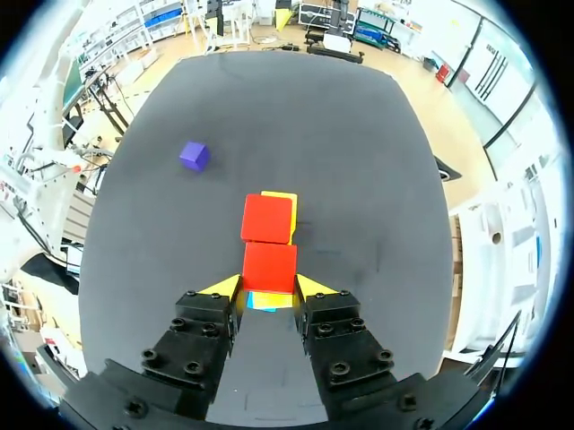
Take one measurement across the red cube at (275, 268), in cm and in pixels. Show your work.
Real size ≈ 3.2 cm
Edge pixels: (243, 265), (295, 270)
Size in the image = √((295 − 243)² + (270 − 265)²) = 52 px
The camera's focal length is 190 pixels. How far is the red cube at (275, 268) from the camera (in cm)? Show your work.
Distance from the camera = focal length × real size ÷ size in the image = 190 × 3.2 ÷ 52 = 11.7 cm
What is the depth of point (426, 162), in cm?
28.3
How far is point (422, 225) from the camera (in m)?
0.24
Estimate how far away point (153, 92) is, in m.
0.35
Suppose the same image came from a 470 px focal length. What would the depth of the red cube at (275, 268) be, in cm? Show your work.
Distance from the camera = focal length × real size ÷ size in the image = 470 × 3.2 ÷ 52 = 28.9 cm
